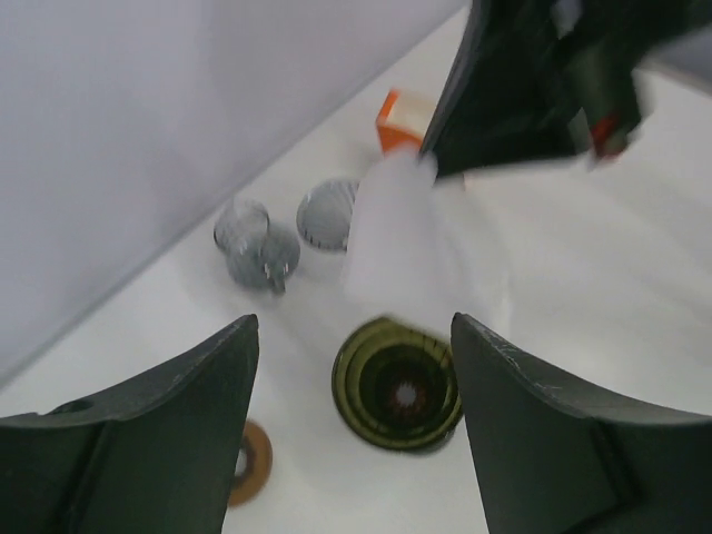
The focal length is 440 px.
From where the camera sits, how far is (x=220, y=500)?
0.11 meters

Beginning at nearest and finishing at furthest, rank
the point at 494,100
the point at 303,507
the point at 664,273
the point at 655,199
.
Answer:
the point at 494,100, the point at 303,507, the point at 664,273, the point at 655,199

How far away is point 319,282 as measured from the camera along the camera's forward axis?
24.17 inches

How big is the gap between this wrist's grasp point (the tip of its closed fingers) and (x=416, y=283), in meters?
0.10

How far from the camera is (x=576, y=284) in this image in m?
0.55

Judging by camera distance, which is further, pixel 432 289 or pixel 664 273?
pixel 664 273

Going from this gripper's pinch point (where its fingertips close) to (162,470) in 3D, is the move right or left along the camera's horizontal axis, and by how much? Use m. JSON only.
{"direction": "left", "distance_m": 0.033}

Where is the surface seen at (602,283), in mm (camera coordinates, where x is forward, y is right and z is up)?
(544, 306, -16)

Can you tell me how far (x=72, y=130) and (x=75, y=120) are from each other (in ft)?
0.04

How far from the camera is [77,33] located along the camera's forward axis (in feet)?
1.43

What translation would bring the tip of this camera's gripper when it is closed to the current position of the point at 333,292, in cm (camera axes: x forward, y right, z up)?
(45.4, -3.5, -1.2)

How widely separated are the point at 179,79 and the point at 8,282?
0.34 metres

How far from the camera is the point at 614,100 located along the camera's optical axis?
15.5 cm

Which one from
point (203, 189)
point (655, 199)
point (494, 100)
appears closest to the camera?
point (494, 100)

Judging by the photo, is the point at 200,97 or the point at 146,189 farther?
the point at 146,189

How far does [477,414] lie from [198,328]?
1.844 ft

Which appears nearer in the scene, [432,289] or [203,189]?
[432,289]

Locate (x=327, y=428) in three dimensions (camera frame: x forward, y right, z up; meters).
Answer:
(0.525, -0.039, -0.192)

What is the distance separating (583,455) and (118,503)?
0.231 feet

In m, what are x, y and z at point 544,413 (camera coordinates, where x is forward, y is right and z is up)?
(0.076, 0.032, -0.025)

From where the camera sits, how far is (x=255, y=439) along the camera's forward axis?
511mm

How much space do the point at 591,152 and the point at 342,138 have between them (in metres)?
0.59

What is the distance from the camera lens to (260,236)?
1.819ft

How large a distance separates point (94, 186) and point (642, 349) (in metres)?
0.70

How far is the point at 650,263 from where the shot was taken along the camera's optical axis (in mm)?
544

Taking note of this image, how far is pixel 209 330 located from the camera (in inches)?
24.03

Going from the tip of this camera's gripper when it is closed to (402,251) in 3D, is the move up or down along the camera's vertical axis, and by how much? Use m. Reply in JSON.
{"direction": "up", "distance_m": 0.028}
